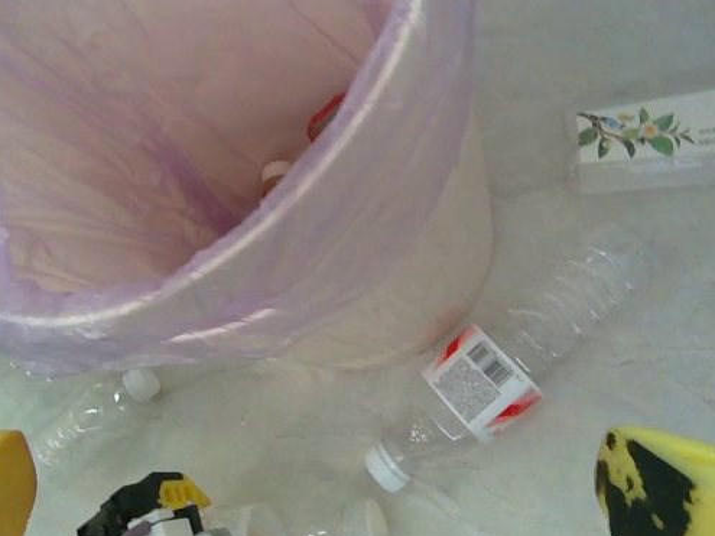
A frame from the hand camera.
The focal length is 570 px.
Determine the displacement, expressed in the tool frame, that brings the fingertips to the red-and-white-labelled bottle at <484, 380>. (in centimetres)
10.9 centimetres to the right, 15.7 centimetres down, 20.9 centimetres forward.
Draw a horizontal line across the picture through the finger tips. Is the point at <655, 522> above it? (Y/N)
N.
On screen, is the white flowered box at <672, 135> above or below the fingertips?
Above.
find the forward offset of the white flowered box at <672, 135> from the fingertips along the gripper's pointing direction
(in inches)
Roughly 10.9 inches.
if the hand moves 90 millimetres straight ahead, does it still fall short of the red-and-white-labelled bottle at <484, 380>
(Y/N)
Y.
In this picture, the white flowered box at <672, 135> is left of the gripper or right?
Right.
